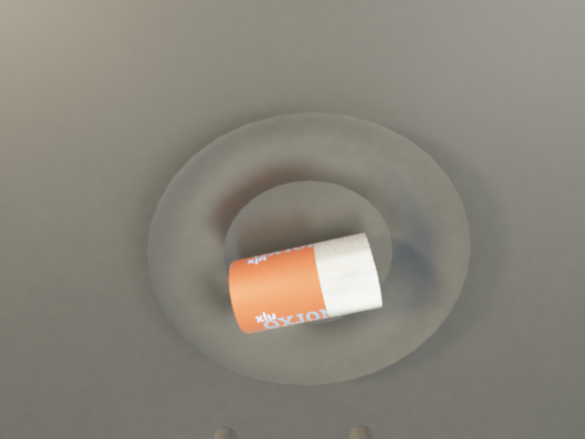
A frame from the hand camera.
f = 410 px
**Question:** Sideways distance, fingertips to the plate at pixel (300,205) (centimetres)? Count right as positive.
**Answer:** +0.4

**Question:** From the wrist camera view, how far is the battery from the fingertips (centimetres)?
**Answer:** 5.9

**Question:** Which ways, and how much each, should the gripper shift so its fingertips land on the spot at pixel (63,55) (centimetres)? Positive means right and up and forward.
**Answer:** [-8.8, +9.7, +9.2]

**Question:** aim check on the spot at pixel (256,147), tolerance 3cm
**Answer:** no

